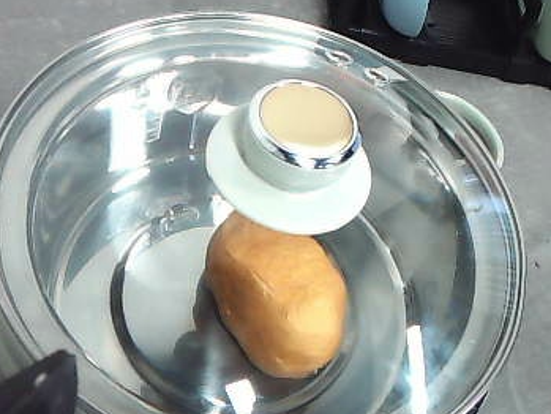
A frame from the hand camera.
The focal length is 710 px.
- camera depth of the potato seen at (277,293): 34.9 cm.
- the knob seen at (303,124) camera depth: 28.2 cm.
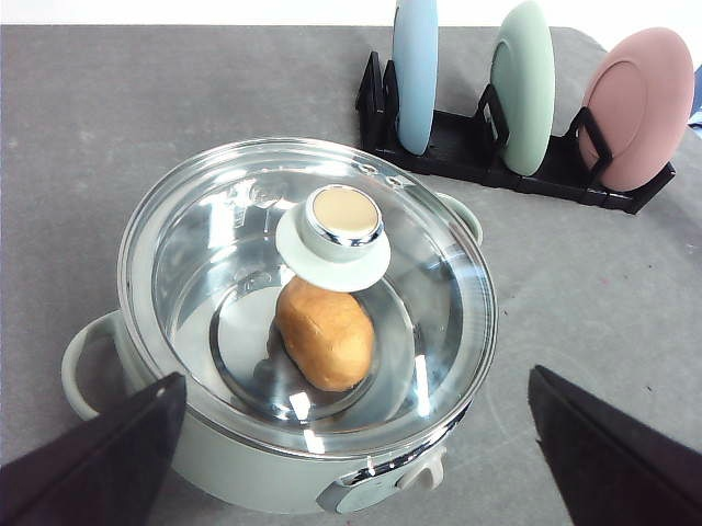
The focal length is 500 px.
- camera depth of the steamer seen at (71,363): 26.6 cm.
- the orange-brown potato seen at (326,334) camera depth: 34.7 cm.
